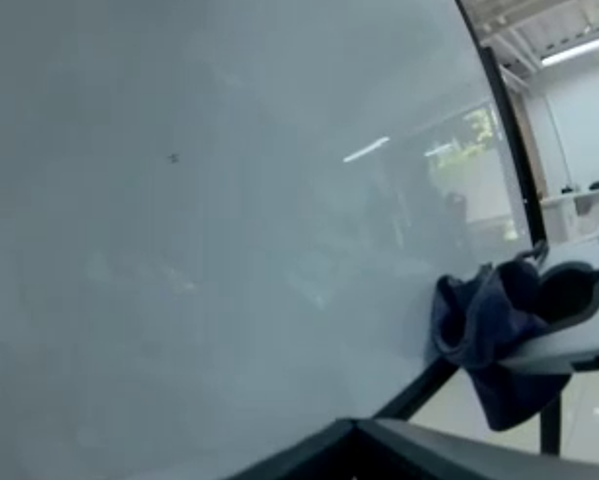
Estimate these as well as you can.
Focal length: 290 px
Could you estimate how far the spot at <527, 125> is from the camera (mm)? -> 3338mm
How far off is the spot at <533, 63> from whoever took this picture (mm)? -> 2904mm
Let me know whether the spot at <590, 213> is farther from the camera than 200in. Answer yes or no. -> no
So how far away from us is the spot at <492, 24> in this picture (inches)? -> 84.2in
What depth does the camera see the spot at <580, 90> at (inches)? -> 108.4in
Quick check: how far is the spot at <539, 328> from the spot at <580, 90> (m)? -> 4.880m
